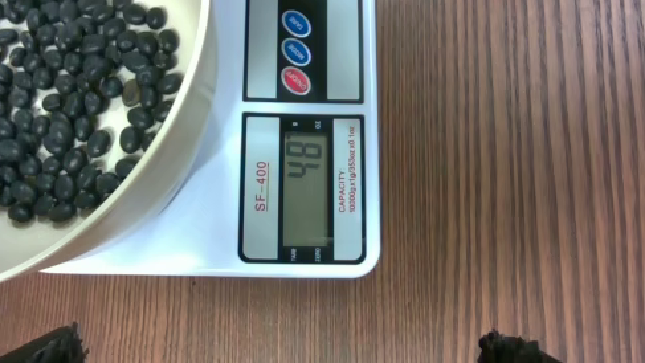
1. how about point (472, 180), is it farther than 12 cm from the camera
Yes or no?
Yes
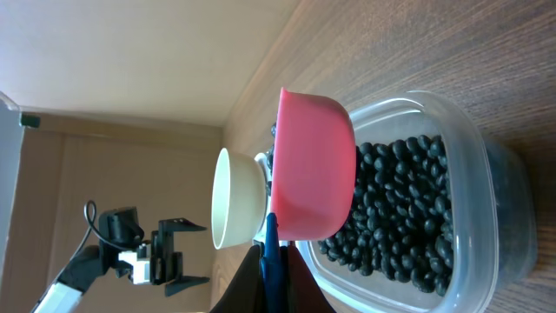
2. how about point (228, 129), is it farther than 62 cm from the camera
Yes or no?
Yes
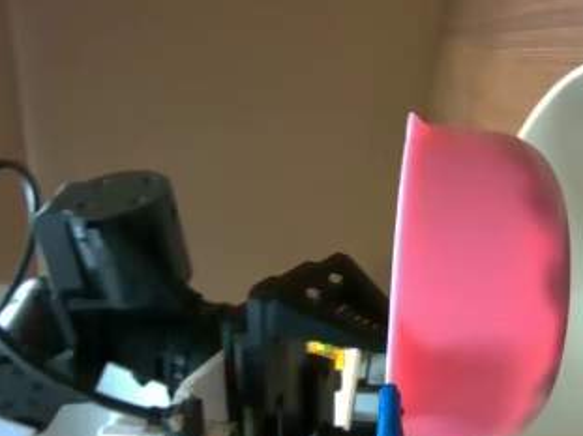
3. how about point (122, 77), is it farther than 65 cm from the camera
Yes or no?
Yes
